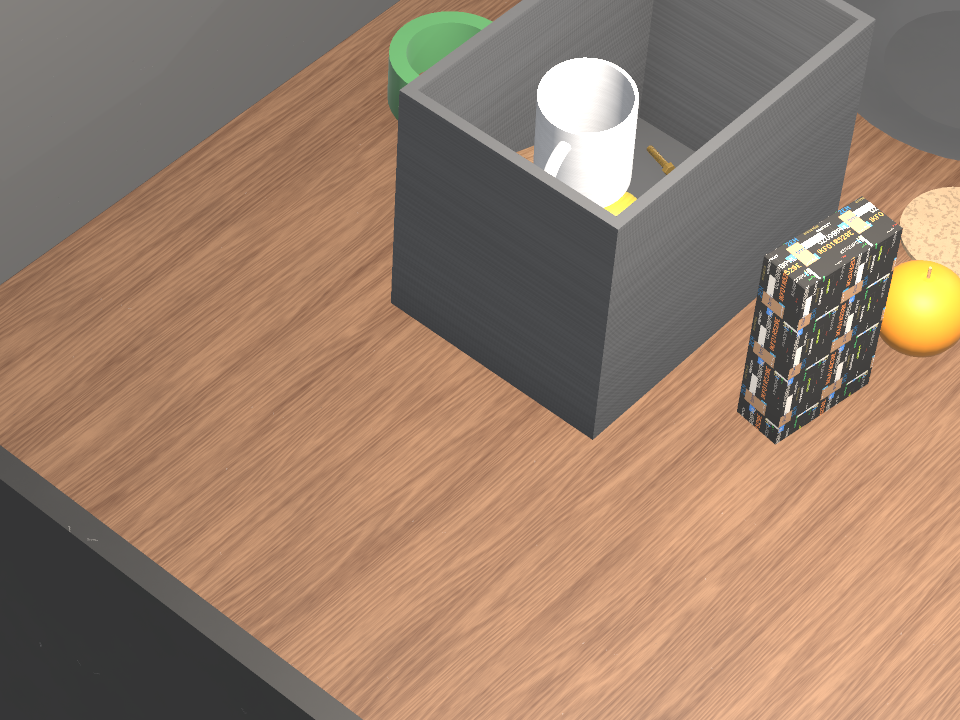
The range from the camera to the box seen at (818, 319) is 2.1 m.
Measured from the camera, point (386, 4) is 2.8 m away.
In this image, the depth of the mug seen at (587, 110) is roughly 2.2 m.
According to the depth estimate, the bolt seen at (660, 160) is 2.3 m from the camera.
